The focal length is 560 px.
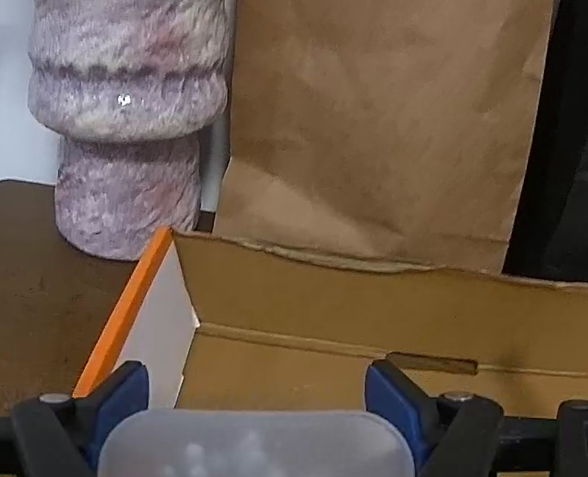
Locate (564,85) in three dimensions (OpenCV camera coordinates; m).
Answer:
(0.176, -0.097, 0.319)

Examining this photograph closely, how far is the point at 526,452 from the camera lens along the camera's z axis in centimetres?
9.3

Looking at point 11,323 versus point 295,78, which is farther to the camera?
point 295,78

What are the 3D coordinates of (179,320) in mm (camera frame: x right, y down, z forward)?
(-61, 44, 290)

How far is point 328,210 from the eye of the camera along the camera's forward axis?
379 millimetres

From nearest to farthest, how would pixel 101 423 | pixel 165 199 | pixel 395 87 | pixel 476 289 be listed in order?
pixel 101 423, pixel 476 289, pixel 395 87, pixel 165 199

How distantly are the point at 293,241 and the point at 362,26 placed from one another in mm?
151

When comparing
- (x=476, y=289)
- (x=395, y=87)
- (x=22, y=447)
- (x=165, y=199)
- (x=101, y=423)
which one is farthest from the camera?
(x=165, y=199)

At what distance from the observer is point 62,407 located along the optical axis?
0.324 feet

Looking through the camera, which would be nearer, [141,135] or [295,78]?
[141,135]

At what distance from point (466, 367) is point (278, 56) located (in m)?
0.230

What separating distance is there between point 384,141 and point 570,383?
0.200 metres

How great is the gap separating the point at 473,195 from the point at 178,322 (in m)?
0.205

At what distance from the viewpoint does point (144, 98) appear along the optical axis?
0.305 metres

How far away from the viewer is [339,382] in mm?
304

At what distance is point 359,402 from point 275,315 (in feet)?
0.225

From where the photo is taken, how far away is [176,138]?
0.353 m

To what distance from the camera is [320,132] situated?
14.16 inches

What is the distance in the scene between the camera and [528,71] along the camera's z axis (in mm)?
324

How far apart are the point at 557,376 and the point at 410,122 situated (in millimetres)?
190

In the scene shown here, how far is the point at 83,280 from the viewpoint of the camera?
35.1cm

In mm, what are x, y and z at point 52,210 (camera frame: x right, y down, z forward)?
(-196, -22, 421)

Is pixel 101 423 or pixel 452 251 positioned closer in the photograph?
pixel 101 423
